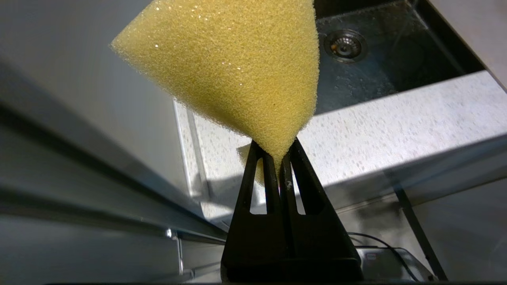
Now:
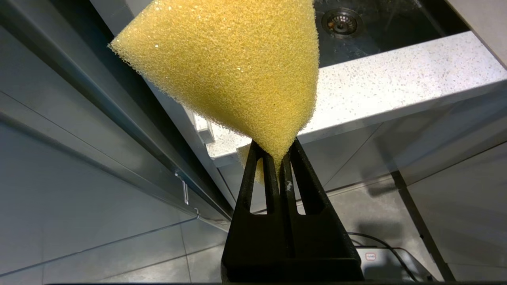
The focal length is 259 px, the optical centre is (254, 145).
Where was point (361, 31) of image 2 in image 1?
[365, 54]
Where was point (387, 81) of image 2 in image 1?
[398, 129]
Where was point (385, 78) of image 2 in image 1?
[396, 125]
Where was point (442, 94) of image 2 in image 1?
[457, 143]
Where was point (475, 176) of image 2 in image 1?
[485, 204]
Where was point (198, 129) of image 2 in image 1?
[191, 196]
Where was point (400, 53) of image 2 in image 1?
[410, 96]
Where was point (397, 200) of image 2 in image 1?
[401, 220]
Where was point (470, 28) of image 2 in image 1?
[485, 67]
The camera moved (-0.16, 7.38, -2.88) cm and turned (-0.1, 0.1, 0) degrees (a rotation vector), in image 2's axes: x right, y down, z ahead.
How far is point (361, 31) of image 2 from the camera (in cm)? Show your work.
Same point in image 1: (365, 54)
Lens distortion: small
Corrected for the turn = (365, 54) rotated by (0.1, -0.1, 0) degrees = (365, 54)
Disparity in y = 54 − 31 = 23 px
Pixels from centre = 54 − 145 = -91 px
Depth = (focal length × move down − pixels from centre × move ahead) / disparity = (259 × 7.38 − (-91) × (-2.88)) / 23 = (1911.42 − 262.08) / 23 = 1649.34 / 23 = 71.7 cm
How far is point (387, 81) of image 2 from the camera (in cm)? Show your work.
Same point in image 1: (398, 129)
Lens distortion: small
Corrected for the turn = (398, 129) rotated by (0.1, -0.1, 0) degrees = (397, 129)
Disparity in y = 129 − 81 = 48 px
Pixels from centre = 129 − 145 = -16 px
Depth = (focal length × move down − pixels from centre × move ahead) / disparity = (259 × 7.38 − (-16) × (-2.88)) / 48 = (1911.42 − 46.08) / 48 = 1865.34 / 48 = 38.9 cm
